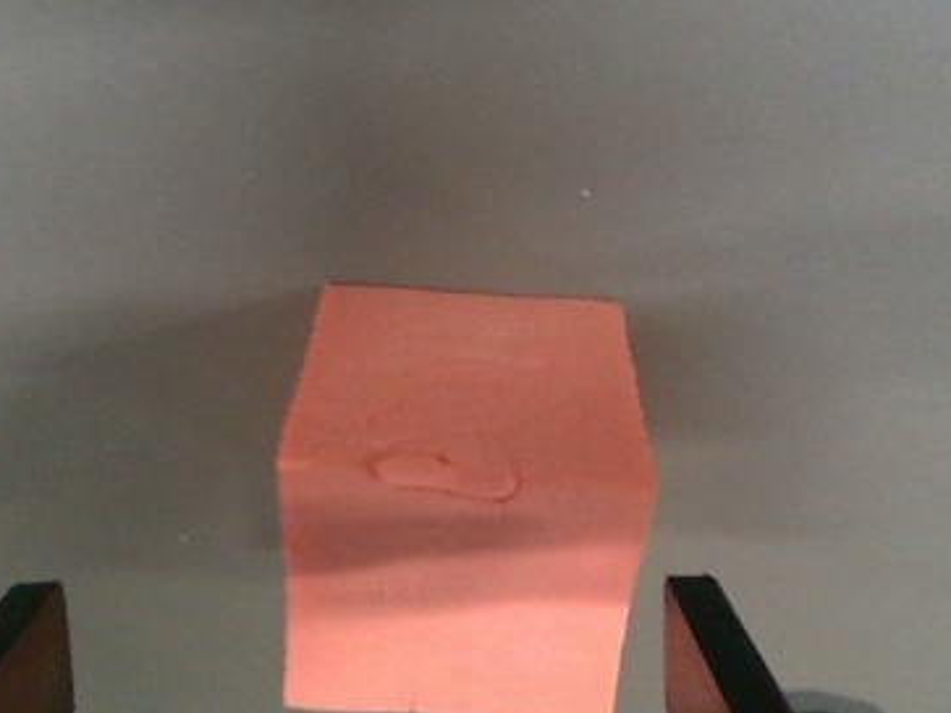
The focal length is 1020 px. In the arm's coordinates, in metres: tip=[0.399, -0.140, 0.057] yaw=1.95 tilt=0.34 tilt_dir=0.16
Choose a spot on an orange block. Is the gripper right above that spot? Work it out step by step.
Orange block: at (457, 507)
Spot straight below the gripper: (375, 564)
Error right in the image ≈ 0.014 m
Error up in the image ≈ 0.013 m
Image right, in the arm's axes = (cos(yaw), sin(yaw)) = (cos(1.95), sin(1.95)) = (-0.370, 0.929)
Image up, in the arm's axes = (-sin(yaw), cos(yaw)) = (-0.929, -0.370)
Move = error right × image right + error up × image up = 0.014 × (-0.370, 0.929) + 0.013 × (-0.929, -0.370) = (-0.017, 0.008) m
New position = tip + move = (0.399, -0.140) + (-0.017, 0.008) = (0.382, -0.132) m
Distance to move = √((-0.017)² + 0.008²) = 0.019 m
Lined up (within 0.02 m)? 0.019 < 0.02, so yes
